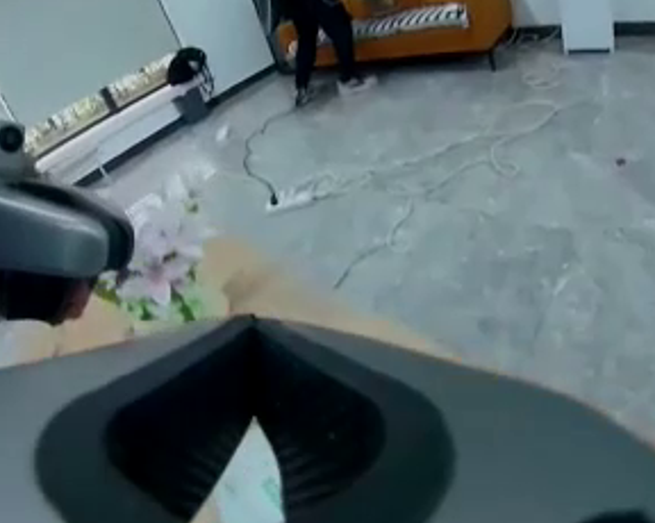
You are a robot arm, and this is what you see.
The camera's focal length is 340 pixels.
1. What's the z-distance of pixel (x=160, y=69) from the camera? Answer in a sentence.
Measured from the camera, pixel (x=160, y=69) is 263 cm away.
2. Measure the straight-line distance from pixel (x=326, y=39) to pixel (x=319, y=144). Answer in a sentence.
The real-world distance between pixel (x=326, y=39) and pixel (x=319, y=144) is approximately 108 cm.
3. Report the depth value at pixel (x=449, y=30). Answer in a sentence.
Seen from the camera, pixel (x=449, y=30) lies at a depth of 165 cm.
4. What is the distance between the camera and pixel (x=387, y=1)? Answer in a sentence.
Seen from the camera, pixel (x=387, y=1) lies at a depth of 196 cm.
5. So is pixel (x=326, y=39) further from the camera than 400 cm, would you say? Return a boolean.
false
